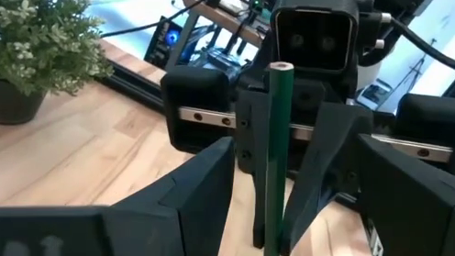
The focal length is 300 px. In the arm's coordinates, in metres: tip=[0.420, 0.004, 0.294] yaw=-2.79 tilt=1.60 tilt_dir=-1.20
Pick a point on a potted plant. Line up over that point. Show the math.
Potted plant: at (37, 57)
Spot straight below the gripper: (280, 167)
Gap right in the image ≈ -0.232 m
Gap up in the image ≈ 0.234 m
Image right, in the arm's axes = (cos(yaw), sin(yaw)) = (cos(-2.79), sin(-2.79)) = (-0.939, -0.344)
Image up, in the arm's axes = (-sin(yaw), cos(yaw)) = (0.344, -0.939)
Move = gap right × image right + gap up × image up = -0.232 × (-0.939, -0.344) + 0.234 × (0.344, -0.939) = (0.298, -0.140) m
Goal = tip + move = (0.420, 0.004) + (0.298, -0.140) = (0.718, -0.136) m
Distance to move = √(0.298² + (-0.140)²) = 0.329 m
Lined up to begin with (within 0.02 m)? 0.329 ≥ 0.02, so no
